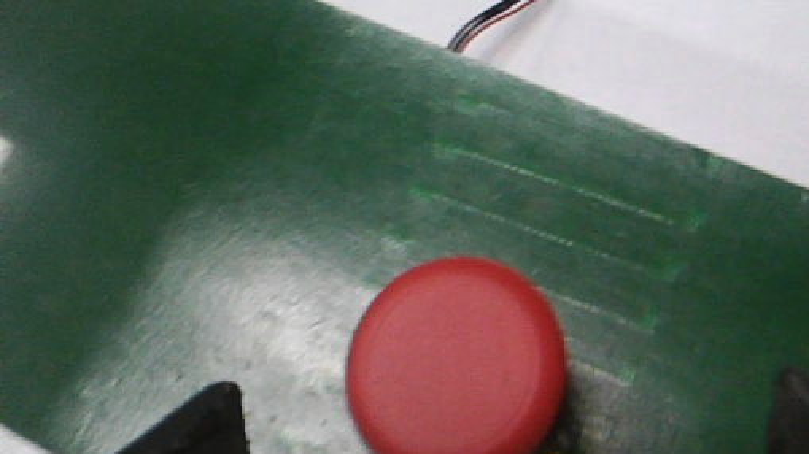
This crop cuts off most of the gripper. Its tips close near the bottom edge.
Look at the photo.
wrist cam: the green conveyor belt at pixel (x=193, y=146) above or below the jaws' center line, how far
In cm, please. 0.9 cm up.
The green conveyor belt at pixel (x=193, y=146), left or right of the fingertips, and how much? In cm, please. 9.7 cm to the left.
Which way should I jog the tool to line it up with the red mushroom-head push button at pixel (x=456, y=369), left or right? Left.
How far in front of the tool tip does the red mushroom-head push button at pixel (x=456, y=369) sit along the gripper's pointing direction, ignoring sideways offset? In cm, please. 2.4 cm.
